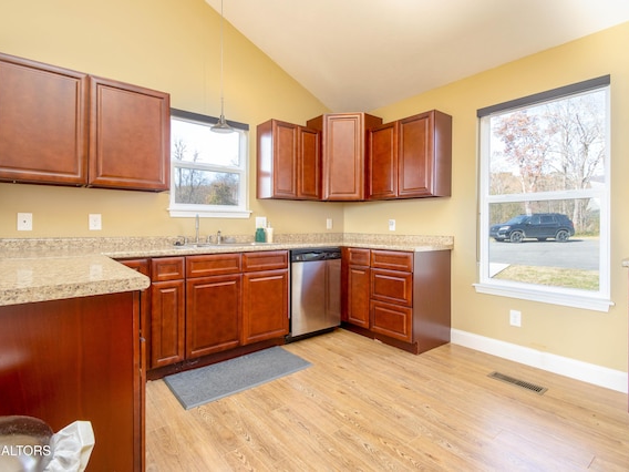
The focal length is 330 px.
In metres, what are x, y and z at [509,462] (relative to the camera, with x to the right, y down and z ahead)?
(0.94, 1.09, 1.63)

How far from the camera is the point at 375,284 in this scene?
10.7 feet

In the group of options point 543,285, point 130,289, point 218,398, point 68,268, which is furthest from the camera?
point 543,285

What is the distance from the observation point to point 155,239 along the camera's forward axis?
2.91 metres

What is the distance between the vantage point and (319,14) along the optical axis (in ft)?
9.87

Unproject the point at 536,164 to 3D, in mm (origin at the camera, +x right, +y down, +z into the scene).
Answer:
(1855, -598, 2838)

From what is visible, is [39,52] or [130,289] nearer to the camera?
[130,289]

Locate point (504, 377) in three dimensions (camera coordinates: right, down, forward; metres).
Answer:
(1.42, 1.06, 2.54)

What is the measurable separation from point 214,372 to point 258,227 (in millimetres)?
1524

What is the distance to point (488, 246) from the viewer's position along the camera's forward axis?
10.2 ft

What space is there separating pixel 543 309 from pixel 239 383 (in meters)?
2.44

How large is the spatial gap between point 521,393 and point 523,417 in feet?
1.06

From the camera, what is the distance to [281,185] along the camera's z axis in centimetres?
343

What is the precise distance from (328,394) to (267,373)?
54 centimetres

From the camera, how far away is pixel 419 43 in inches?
117

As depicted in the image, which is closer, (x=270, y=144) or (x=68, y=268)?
(x=68, y=268)

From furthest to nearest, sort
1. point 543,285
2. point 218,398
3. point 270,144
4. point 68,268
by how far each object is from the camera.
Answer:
point 270,144 > point 543,285 > point 218,398 > point 68,268

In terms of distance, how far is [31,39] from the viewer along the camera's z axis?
236 centimetres

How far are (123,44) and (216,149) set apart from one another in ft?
3.63

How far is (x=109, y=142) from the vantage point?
2.37m

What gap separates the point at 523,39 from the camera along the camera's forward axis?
8.74 feet

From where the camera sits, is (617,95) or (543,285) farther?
(543,285)

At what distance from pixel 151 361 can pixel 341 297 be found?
1906 mm
